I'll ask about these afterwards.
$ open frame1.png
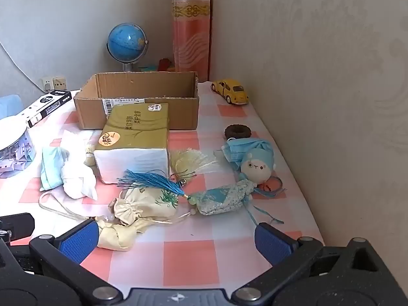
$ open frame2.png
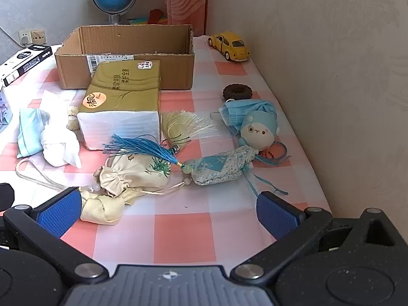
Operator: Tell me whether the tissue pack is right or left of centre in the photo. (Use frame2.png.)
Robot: left
